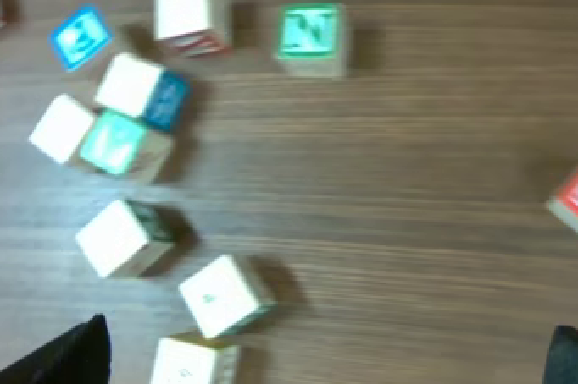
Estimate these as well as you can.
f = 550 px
Which way the pale cube seen at [227, 298] moves to reach the green cube seen at [316, 34], left or right in the image: right.
In image terms, the vertical direction the green cube seen at [316, 34] must move to reach the pale cube seen at [227, 298] is down.
